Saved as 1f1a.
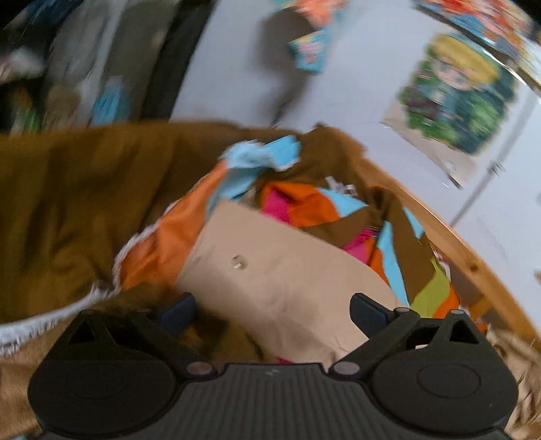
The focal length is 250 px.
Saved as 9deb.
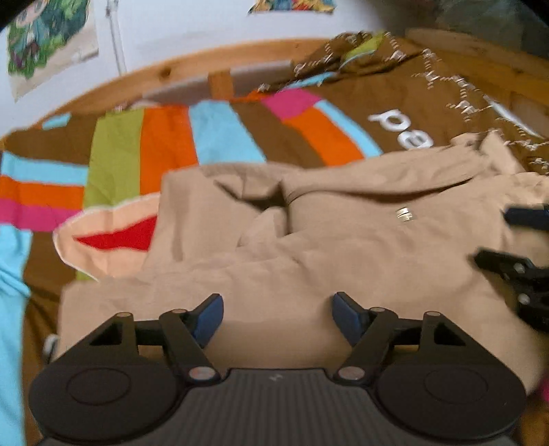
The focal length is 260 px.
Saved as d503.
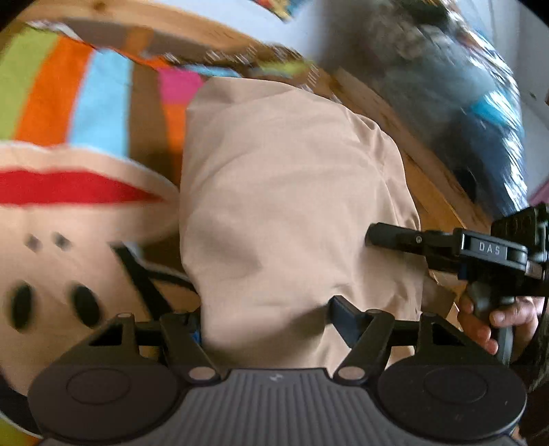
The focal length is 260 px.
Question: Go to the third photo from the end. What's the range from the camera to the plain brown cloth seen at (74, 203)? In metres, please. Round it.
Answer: approx. 0.13 meters

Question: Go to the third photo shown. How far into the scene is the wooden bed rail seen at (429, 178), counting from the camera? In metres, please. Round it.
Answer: approx. 0.52 meters

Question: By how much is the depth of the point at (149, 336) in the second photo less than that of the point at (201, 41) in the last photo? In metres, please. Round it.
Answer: 0.32 meters

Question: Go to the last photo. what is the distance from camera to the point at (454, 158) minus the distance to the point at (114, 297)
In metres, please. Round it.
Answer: approx. 0.25 meters

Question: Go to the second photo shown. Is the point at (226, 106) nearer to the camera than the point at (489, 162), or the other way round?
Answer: the point at (489, 162)

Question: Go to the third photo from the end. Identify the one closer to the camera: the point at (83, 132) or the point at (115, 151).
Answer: the point at (83, 132)

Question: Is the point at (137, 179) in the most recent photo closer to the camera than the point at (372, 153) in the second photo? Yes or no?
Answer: yes

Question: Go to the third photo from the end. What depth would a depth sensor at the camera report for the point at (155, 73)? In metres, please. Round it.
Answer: approx. 0.86 meters

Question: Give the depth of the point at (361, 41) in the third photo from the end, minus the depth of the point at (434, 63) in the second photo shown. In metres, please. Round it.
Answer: 0.13 meters

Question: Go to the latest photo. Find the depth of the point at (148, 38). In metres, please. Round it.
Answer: approx. 0.33 meters

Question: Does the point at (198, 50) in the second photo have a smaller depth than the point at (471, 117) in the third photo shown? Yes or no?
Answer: no

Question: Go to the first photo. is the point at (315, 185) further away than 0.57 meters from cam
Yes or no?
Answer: no

